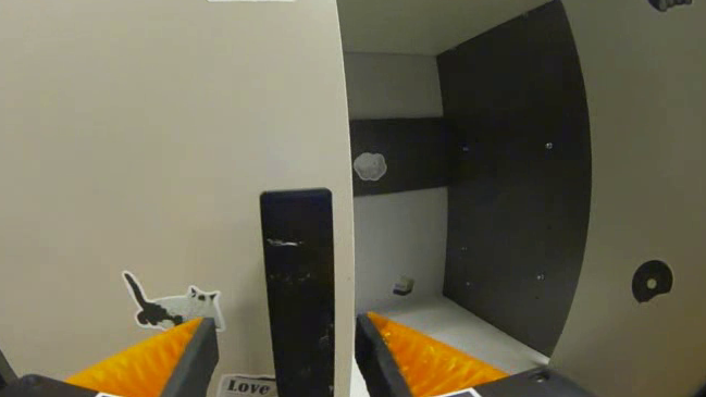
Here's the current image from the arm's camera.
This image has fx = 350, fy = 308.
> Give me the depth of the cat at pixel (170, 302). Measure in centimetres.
16.4
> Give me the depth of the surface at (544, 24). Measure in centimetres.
27.6
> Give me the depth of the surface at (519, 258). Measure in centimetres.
39.2
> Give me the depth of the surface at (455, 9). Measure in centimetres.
30.6
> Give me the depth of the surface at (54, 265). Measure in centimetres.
13.9
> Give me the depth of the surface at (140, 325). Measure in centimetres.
16.1
